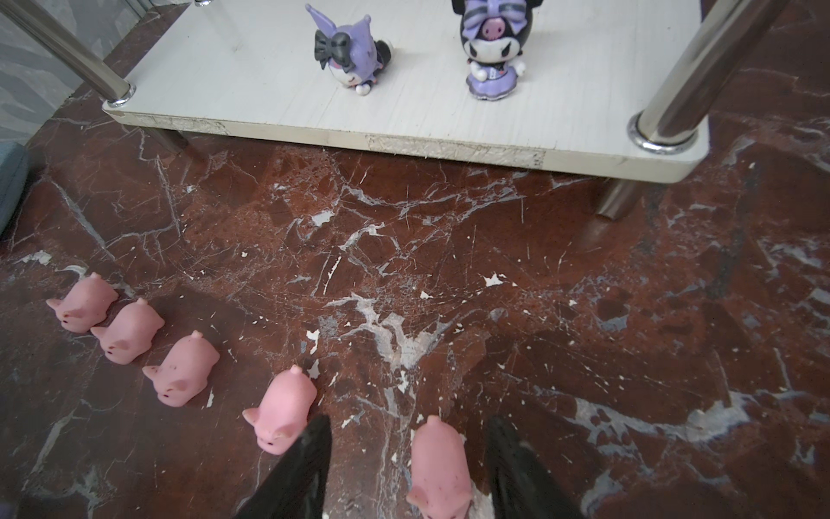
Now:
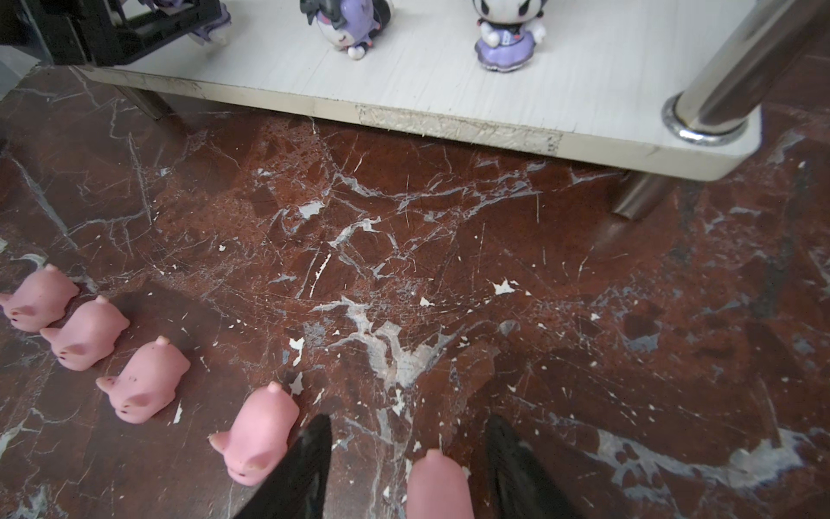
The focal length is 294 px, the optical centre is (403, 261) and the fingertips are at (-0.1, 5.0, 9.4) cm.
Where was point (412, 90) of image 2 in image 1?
[414, 119]
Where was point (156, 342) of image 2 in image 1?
[192, 335]
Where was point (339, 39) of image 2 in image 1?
[348, 80]
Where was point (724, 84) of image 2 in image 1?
[676, 101]
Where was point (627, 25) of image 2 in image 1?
[595, 56]
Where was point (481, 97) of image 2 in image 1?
[474, 122]
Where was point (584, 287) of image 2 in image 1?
[563, 278]
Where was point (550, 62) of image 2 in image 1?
[532, 90]
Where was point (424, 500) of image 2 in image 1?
[426, 462]
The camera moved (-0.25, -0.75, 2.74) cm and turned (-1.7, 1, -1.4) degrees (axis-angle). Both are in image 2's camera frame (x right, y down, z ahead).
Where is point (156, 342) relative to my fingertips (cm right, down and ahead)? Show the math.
Same point in image 1: (192, 335)
Lens distortion: small
Corrected for the turn = (192, 335) rotated by (1.7, -1, 1.4) degrees = (184, 321)
Shift in x = 184 − 156 = 28 px
Pixels from centre = 184 − 403 = -219 px
Depth = (focal length × move right − pixels from centre × move ahead) ÷ shift = (294 × (-0.25) − (-219) × 2.74) ÷ 28 = (-73.5 − (-600.06)) ÷ 28 = 526.56 ÷ 28 = 18.8 cm
Right of the camera ≈ -15.8 cm
Down from the camera ≈ 4.8 cm
Offset = (right, down, depth) − fingertips = (-15.8, 4.8, 18.8) − (-0.1, 5.0, 9.4) = (-15.7, -0.2, 9.4) cm
If I closed now, would that point be between the fingertips? no
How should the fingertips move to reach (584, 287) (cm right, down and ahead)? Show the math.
Same point in image 1: (563, 278)
Lens distortion: small
Corrected for the turn = (563, 278) rotated by (1.7, -1, 1.4) degrees = (556, 273)
Shift in x = 556 − 584 = -28 px
Pixels from centre = 556 − 403 = 153 px
Depth = (focal length × move right − pixels from centre × move ahead) ÷ shift = (294 × (-0.25) − 153 × 2.74) ÷ (-28) = (-73.5 − 419.22) ÷ (-28) = -492.72 ÷ (-28) = 17.6 cm
Right of the camera = (x − centre x) × depth ÷ focal length = (584 − 403) × 17.6 ÷ 294 = 10.8 cm
Down from the camera = (y − centre y) × depth ÷ focal length = (287 − 261) × 17.6 ÷ 294 = 1.6 cm
Offset = (right, down, depth) − fingertips = (10.8, 1.6, 17.6) − (-0.1, 5.0, 9.4) = (10.9, -3.4, 8.2) cm
If I closed now, would that point be between the fingertips? no
